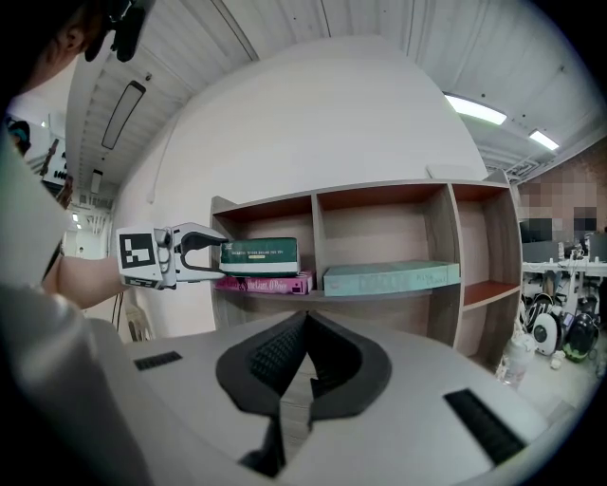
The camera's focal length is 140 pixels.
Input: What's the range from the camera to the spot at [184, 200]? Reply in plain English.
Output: 63.5 centimetres or so.
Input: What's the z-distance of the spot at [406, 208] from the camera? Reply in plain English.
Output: Its depth is about 36.4 centimetres.
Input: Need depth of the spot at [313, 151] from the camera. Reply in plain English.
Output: Roughly 45.8 centimetres from the viewpoint.
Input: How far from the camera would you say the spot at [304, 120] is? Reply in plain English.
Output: Maybe 48.2 centimetres.
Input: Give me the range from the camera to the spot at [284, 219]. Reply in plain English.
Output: Roughly 45.7 centimetres.
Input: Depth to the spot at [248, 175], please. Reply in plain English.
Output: I'd estimate 52.3 centimetres.
